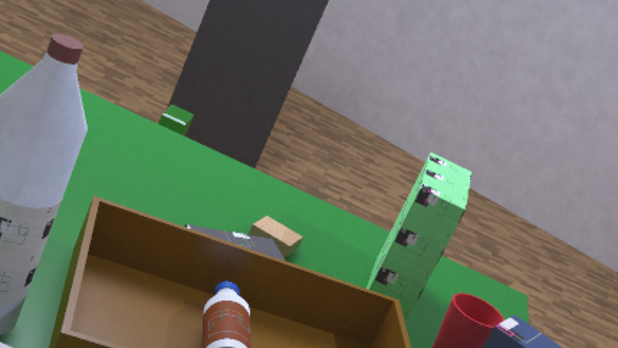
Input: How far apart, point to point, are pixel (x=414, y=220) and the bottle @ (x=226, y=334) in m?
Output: 0.37 metres.
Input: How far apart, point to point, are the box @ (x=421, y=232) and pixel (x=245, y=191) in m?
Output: 0.34 metres.
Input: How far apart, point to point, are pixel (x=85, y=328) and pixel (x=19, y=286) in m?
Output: 0.11 metres.
